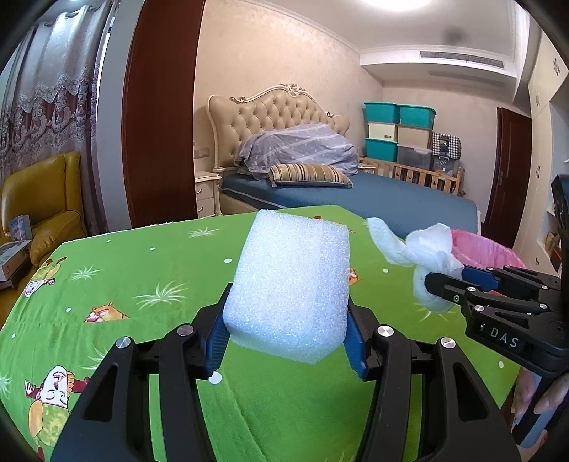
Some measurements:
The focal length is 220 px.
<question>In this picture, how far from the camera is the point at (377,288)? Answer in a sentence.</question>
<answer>Looking through the camera, the point at (377,288) is about 11 in away.</answer>
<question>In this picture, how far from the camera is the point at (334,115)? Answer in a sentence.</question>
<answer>Looking through the camera, the point at (334,115) is about 106 in away.</answer>
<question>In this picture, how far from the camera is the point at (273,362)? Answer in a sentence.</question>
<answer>Looking through the camera, the point at (273,362) is about 7 in away.</answer>
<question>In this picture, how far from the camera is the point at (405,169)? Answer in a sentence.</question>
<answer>Looking through the camera, the point at (405,169) is about 112 in away.</answer>
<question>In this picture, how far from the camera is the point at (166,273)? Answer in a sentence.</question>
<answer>Looking through the camera, the point at (166,273) is about 11 in away.</answer>
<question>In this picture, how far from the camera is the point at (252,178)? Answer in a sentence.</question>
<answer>Looking through the camera, the point at (252,178) is about 67 in away.</answer>
